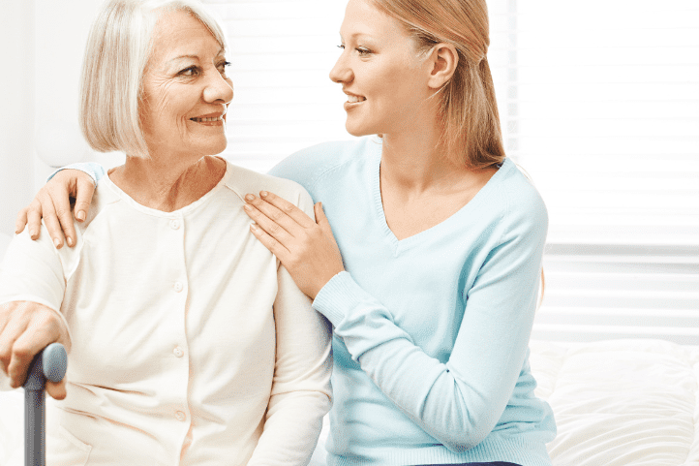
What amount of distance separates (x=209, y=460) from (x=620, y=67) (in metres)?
2.46

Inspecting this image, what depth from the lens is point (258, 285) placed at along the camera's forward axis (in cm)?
116

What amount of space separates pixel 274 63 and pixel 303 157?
180 cm

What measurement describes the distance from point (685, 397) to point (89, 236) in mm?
1415

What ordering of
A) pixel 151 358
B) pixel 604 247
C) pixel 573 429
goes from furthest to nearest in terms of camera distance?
1. pixel 604 247
2. pixel 573 429
3. pixel 151 358

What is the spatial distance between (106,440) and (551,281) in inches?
91.9

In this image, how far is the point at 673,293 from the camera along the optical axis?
3.05m

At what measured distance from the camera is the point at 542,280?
4.84 ft

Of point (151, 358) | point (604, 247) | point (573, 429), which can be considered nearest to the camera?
point (151, 358)

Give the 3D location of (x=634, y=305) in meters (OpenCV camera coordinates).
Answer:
(1.16, 0.30, 3.11)

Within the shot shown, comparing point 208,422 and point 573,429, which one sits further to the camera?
point 573,429

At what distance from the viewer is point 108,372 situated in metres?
1.07

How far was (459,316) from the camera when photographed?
1.24 metres

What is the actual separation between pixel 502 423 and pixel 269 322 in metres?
0.43

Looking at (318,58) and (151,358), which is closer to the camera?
(151,358)

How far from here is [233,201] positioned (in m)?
1.22

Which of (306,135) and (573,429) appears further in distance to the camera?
(306,135)

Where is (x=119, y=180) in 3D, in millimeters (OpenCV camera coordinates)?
(-374, -85, 1199)

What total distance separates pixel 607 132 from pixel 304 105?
1219 mm

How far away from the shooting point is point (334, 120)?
310cm

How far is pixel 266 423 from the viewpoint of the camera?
44.9 inches

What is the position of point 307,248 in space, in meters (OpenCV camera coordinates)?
(-0.07, 0.02, 1.16)

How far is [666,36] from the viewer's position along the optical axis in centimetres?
294
